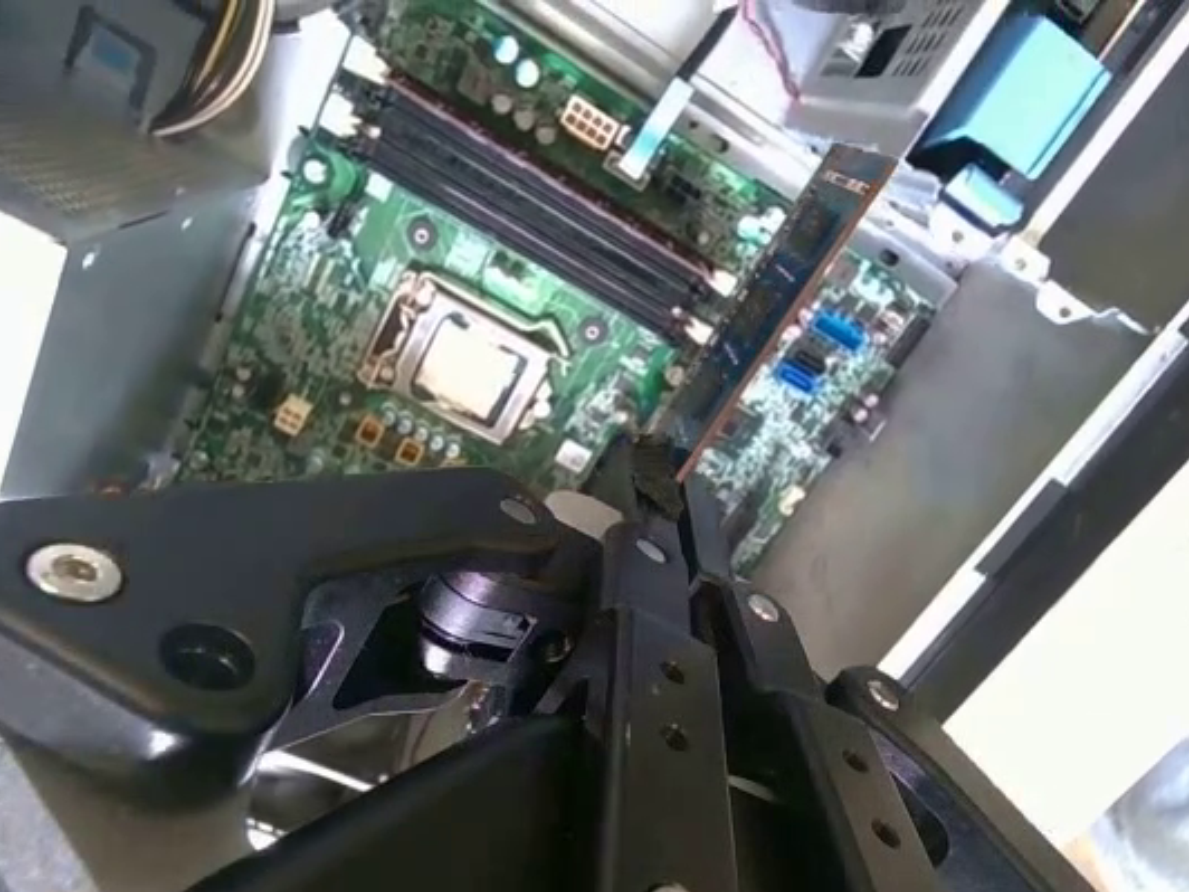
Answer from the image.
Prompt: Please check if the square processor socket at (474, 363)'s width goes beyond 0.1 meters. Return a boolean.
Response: False

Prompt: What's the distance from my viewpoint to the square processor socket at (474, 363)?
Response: ~0.356 meters

